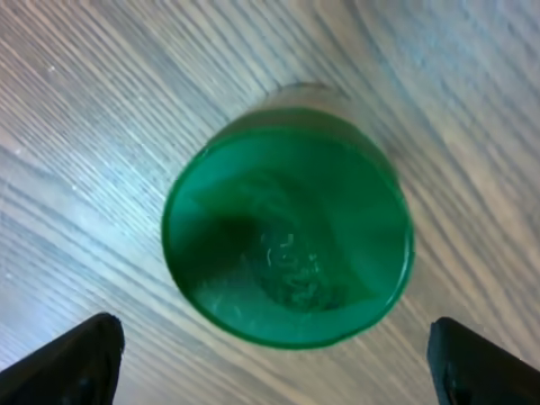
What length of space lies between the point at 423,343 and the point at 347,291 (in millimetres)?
138

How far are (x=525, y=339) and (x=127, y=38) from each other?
0.25 m

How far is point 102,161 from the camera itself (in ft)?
0.61

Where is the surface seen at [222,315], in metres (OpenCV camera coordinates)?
(-0.013, 0.031, 0.100)

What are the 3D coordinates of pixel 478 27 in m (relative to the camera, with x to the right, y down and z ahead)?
(0.081, -0.068, 0.138)

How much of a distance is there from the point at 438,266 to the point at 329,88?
0.339ft

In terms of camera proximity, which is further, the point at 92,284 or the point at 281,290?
the point at 92,284

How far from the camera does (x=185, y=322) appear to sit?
0.725 feet

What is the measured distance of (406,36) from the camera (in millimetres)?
144

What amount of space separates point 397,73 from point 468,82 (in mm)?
29

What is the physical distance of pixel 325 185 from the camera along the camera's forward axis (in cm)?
7.9

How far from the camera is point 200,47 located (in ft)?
0.52

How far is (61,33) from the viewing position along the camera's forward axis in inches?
6.50

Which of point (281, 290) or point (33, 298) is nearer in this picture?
point (281, 290)

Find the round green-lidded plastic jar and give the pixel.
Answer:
(288, 230)

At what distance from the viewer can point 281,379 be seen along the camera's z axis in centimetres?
22.7

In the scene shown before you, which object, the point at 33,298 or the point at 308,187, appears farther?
the point at 33,298

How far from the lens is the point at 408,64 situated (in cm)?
14.7
